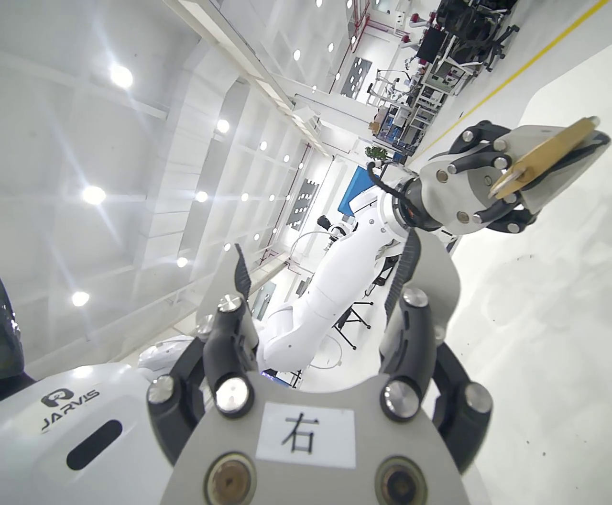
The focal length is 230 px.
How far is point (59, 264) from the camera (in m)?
2.892
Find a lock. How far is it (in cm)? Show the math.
Location: (550, 152)
Edge pixels: (534, 146), (551, 167)
Size in the image = √((551 - 534)² + (167 - 146)²) = 27 px
Real size ≈ 1.9 cm
Distance from the camera = focal length × real size / size in the image = 230 × 1.9 / 27 = 16.2 cm
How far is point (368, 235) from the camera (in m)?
0.339
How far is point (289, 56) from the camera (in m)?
5.273
